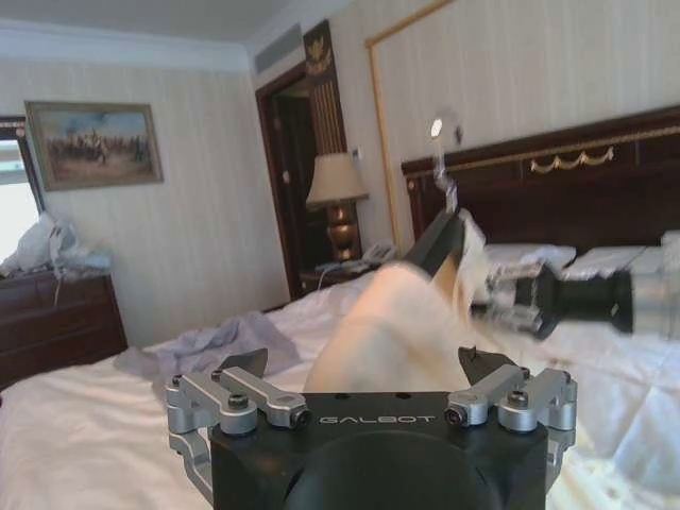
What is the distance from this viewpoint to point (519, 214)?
2.09 m

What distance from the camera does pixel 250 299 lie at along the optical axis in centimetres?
389.7

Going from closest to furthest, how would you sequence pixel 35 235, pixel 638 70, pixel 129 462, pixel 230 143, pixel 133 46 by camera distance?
pixel 129 462 < pixel 638 70 < pixel 35 235 < pixel 133 46 < pixel 230 143

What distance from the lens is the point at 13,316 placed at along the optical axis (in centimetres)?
242.1

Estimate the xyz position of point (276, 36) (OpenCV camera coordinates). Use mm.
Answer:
(-536, -1824, 3387)

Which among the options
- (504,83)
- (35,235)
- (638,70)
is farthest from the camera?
(35,235)

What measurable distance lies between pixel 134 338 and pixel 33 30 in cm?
227.3

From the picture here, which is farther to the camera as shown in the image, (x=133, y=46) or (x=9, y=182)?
(x=133, y=46)

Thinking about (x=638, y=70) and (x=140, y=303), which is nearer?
(x=638, y=70)

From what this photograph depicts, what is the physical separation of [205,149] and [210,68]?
2.306 feet

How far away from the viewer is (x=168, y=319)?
3441mm

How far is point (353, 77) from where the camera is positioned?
283.6 cm

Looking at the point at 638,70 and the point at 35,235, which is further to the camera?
the point at 35,235

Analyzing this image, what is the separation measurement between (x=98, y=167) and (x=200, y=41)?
1.38m

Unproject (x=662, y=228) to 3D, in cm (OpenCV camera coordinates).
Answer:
(126.2, -12.6, 164.2)

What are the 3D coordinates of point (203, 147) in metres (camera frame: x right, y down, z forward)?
(-1.191, -0.974, 3.576)

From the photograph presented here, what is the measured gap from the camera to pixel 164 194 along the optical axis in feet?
11.12

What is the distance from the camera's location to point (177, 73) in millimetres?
3426

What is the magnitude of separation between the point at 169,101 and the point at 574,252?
10.318 feet

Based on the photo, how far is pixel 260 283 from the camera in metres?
3.95

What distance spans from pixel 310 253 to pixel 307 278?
4.191 ft

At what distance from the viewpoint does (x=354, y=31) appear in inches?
107.75

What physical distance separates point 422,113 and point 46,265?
8.098 feet
